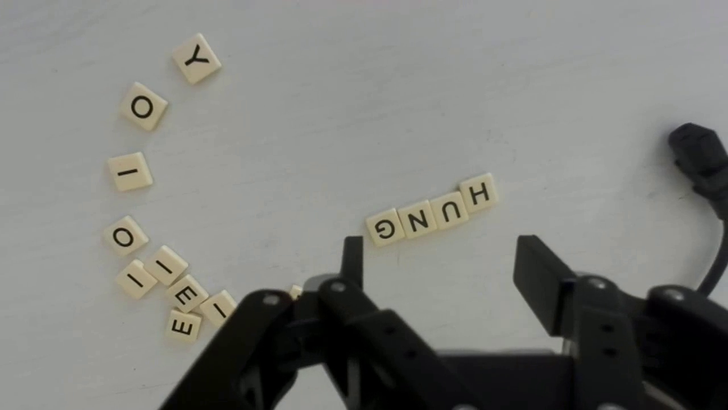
How far from the spot at (85,322) is the spot at (489,240), in centimeters?
It's about 25.3cm.
Tell me which of the spot at (203,103) and the spot at (85,322) is more distant from the lens.
Farther: the spot at (85,322)
How much distance lies between the spot at (203,103) and the spot at (195,214), point to point, in centimeters?
Somewhere around 6.3cm.
Compute the depth of the spot at (489,240) in camera coordinates. Give it in centimeters.
The spot at (489,240) sits about 25.1cm away.
dist the spot at (627,266) to the spot at (365,279), in centimeters?
Straight line: 16.3cm.
I'd like the distance from the camera to the spot at (627,266). Give it in centimeters.
Approximately 26.0cm.
